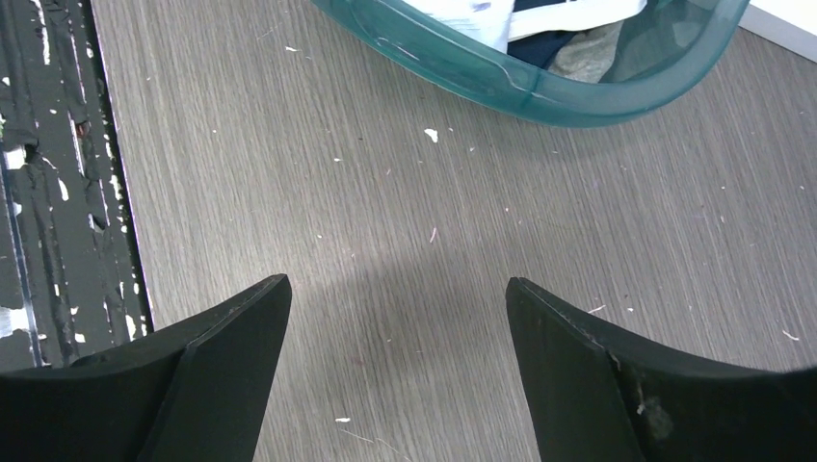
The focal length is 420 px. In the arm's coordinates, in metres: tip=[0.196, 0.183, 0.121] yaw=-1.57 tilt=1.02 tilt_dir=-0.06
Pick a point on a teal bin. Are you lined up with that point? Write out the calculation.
Teal bin: pixel (673, 38)
Spot straight below the gripper: (378, 290)
Gap right in the picture: about 0.152 m
Gap up in the picture: about 0.132 m
Picture right, in the arm's axes = (cos(yaw), sin(yaw)) = (cos(-1.57), sin(-1.57)) = (0.001, -1.000)
Picture up, in the arm's axes = (-sin(yaw), cos(yaw)) = (1.000, 0.001)
Move = gap right * picture right + gap up * picture up = 0.152 * (0.001, -1.000) + 0.132 * (1.000, 0.001) = (0.132, -0.152) m
Goal = tip + move = (0.196, 0.183) + (0.132, -0.152) = (0.328, 0.031) m
Length of the move = sqrt(0.132^2 + (-0.152)^2) = 0.201 m
Lined up (within 0.02 m)? 0.201 >= 0.02, so no
